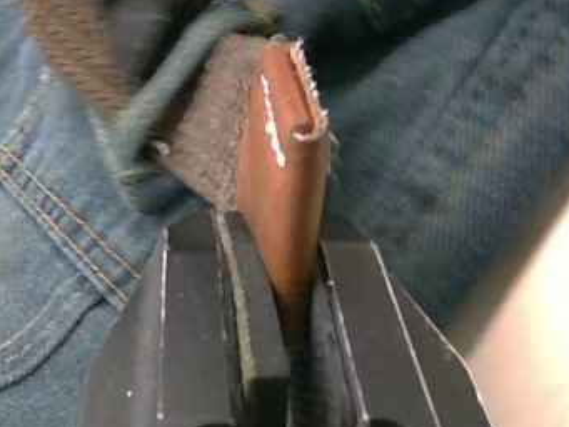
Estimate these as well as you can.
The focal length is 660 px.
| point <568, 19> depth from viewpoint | 0.13 meters |
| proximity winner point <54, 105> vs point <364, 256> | point <364, 256> |
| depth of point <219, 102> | 0.15 meters |
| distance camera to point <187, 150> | 0.15 meters |
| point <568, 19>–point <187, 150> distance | 0.08 meters |
